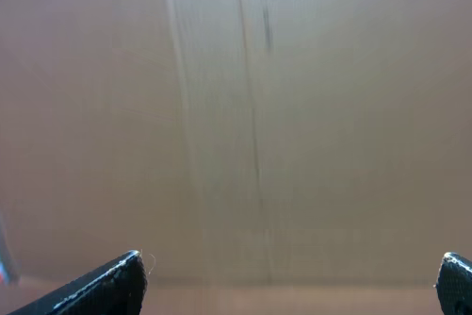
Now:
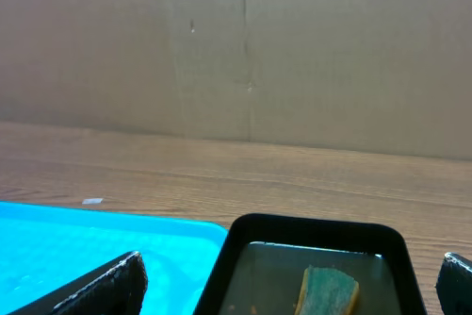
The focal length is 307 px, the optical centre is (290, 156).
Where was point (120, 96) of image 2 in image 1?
[152, 252]
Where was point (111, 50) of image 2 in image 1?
[147, 214]
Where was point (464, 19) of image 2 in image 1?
[442, 165]
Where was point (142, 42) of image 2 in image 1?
[174, 206]
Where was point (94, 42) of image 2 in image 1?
[134, 209]
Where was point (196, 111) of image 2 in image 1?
[220, 260]
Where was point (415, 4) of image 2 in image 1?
[398, 158]
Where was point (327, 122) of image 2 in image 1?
[340, 260]
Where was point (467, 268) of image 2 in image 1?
on the gripper
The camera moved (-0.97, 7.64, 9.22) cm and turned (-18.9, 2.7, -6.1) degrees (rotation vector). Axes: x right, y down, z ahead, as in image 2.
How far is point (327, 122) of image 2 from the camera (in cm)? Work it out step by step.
In image 1: (340, 260)
Lens distortion: small
With the camera's turn undone = (340, 260) rotated by (18.9, -2.7, 6.1) degrees = (317, 159)
Shift in y = 159 - 122 = 37 px
Pixels from centre = 159 - 156 = 3 px
Depth = (focal length * move down - pixels from centre * move ahead) / shift = (307 * 7.64 - 3 * 9.22) / 37 = (2345.48 - 27.66) / 37 = 2317.82 / 37 = 62.6 cm
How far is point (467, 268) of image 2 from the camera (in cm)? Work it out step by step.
In image 1: it moves with the camera, so can't triangulate
Depth ≈ 8.0 cm
